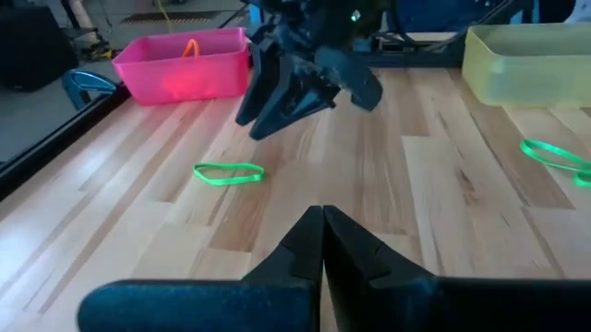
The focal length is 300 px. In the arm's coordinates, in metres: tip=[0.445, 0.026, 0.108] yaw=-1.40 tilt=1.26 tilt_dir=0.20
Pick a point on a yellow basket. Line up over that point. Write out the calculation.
Yellow basket: pixel (526, 69)
Going straight down, the gripper lands: below the picture
Offset right in the picture ≈ 0.253 m
Offset up in the picture ≈ 0.271 m
Picture right, in the arm's axes = (cos(yaw), sin(yaw)) = (cos(-1.40), sin(-1.40)) = (0.170, -0.985)
Picture up, in the arm's axes = (-sin(yaw), cos(yaw)) = (0.985, 0.170)
Move = offset right · picture right + offset up · picture up = 0.253 · (0.170, -0.985) + 0.271 · (0.985, 0.170) = (0.310, -0.203) m
Target = tip + move = (0.445, 0.026) + (0.310, -0.203) = (0.755, -0.177) m
Length of the move = √(0.310² + (-0.203)²) = 0.371 m
Already lined up (within 0.02 m)? 0.371 ≥ 0.02, so no
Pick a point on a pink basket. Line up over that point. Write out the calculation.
Pink basket: pixel (164, 77)
Going straight down, the gripper lands: below the picture
Offset right in the picture ≈ -0.201 m
Offset up in the picture ≈ 0.329 m
Picture right, in the arm's axes = (cos(yaw), sin(yaw)) = (cos(-1.40), sin(-1.40)) = (0.170, -0.985)
Picture up, in the arm's axes = (-sin(yaw), cos(yaw)) = (0.985, 0.170)
Move = offset right · picture right + offset up · picture up = -0.201 · (0.170, -0.985) + 0.329 · (0.985, 0.170) = (0.290, 0.254) m
Target = tip + move = (0.445, 0.026) + (0.290, 0.254) = (0.735, 0.280) m
Length of the move = √(0.290² + 0.254²) = 0.386 m
Already lined up (within 0.02 m)? 0.386 ≥ 0.02, so no
